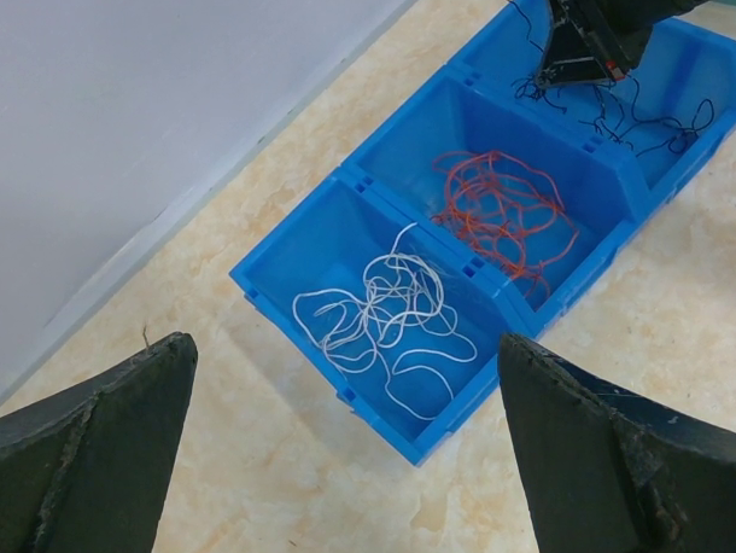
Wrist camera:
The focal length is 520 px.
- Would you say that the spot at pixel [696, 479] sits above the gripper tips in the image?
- No.
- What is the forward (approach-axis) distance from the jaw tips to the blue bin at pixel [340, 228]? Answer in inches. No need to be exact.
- Approximately 12 inches.
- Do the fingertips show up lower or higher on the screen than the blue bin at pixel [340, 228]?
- Lower.
